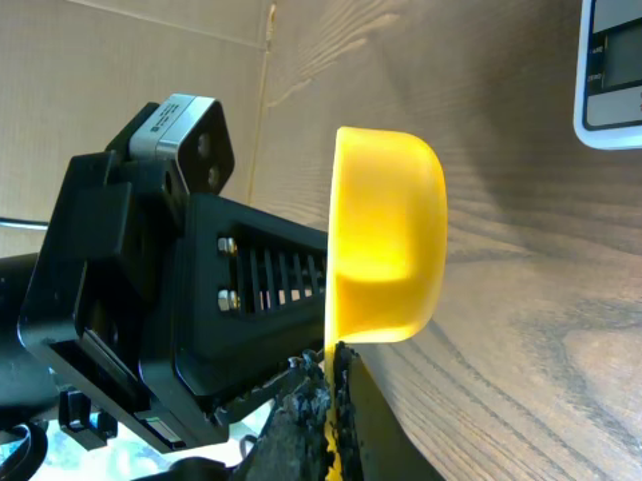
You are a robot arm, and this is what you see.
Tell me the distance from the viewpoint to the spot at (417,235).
The depth is 10.2cm.
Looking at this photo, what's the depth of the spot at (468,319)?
It's roughly 25.3cm from the lens.
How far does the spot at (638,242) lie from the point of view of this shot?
Looks like 16.9cm.
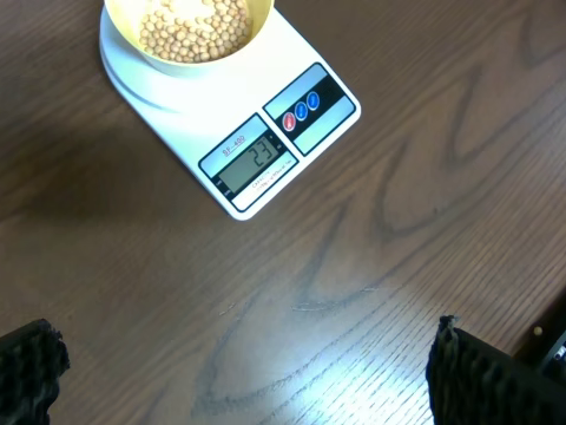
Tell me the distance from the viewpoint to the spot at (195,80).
The depth is 29.5cm.
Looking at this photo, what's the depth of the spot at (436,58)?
It's roughly 38.7cm from the lens.
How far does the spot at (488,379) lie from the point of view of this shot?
Looks like 7.9cm.
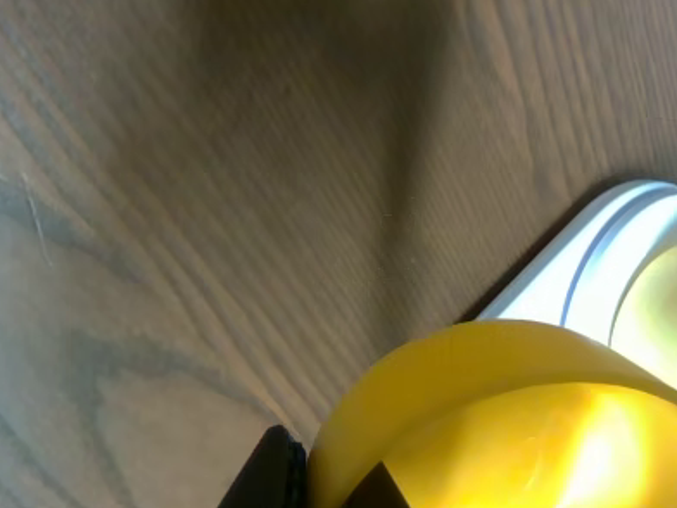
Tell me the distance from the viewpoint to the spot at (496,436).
The depth is 10.3cm.
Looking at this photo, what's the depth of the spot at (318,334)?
It's roughly 25.7cm from the lens.
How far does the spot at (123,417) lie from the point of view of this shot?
Looks like 22.0cm.
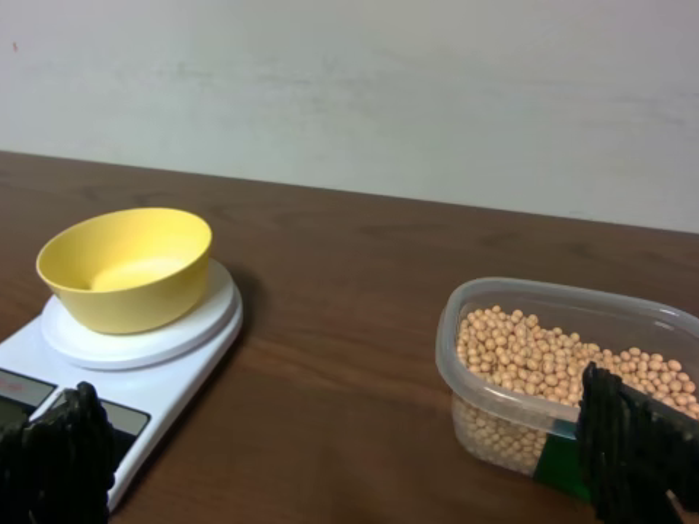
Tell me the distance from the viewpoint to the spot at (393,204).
The depth is 60.8cm.
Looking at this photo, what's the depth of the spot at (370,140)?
It's roughly 59.9cm from the lens.
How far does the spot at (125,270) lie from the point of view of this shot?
Looks like 37.2cm.
